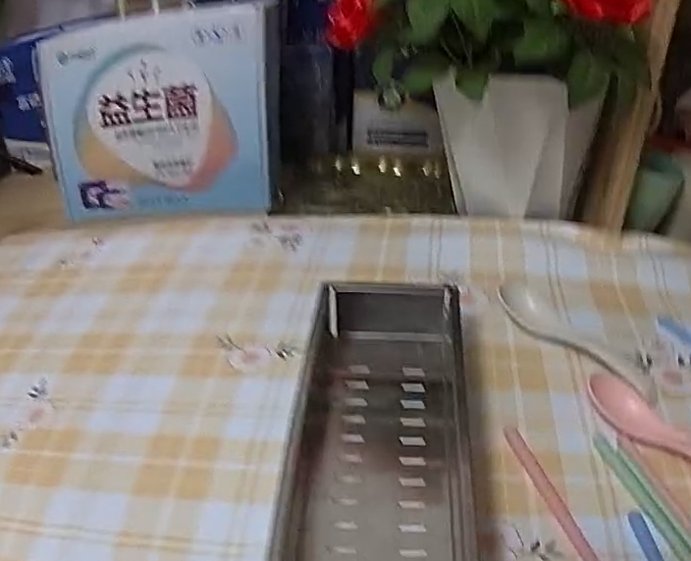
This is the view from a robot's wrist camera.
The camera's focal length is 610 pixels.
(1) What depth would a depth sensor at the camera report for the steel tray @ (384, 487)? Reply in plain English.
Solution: Approximately 0.327 meters.
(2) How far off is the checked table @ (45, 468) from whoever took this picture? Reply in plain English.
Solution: It's 0.353 meters away.
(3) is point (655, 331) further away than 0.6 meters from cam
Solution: no
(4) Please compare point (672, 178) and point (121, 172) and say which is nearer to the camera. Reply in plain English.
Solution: Point (672, 178) is nearer the lens.
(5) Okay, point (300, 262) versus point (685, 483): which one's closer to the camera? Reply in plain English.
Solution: Point (685, 483), it seems.
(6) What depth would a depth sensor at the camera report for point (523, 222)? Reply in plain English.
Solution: Approximately 0.582 meters.
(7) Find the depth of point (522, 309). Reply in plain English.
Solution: Maybe 0.447 meters.
